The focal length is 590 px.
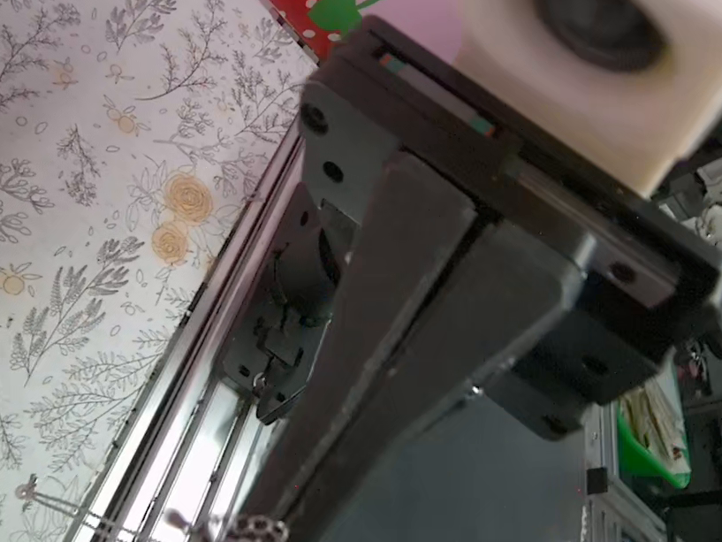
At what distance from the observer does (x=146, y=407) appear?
0.385 metres

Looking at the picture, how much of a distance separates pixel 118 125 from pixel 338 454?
1.256 ft

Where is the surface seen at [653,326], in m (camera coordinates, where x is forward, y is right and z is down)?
(0.128, 0.065, 0.011)

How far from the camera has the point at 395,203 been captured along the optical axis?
0.123 metres

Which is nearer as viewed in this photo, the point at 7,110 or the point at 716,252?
the point at 716,252

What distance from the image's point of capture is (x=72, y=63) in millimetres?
423

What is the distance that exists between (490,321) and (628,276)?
0.036 metres

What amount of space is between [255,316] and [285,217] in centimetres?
9.8

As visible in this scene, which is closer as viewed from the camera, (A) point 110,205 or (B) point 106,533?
(B) point 106,533

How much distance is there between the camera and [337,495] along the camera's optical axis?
11.5 centimetres

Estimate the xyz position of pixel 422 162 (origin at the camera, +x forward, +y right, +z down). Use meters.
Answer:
(0.123, 0.013, -0.022)

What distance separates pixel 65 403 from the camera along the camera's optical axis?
354mm

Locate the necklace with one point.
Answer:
(246, 530)

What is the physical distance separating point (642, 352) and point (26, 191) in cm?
36.8

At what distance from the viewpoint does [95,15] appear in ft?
1.473

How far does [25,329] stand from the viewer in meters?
0.352

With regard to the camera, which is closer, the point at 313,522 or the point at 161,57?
the point at 313,522

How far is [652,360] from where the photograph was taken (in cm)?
12.9
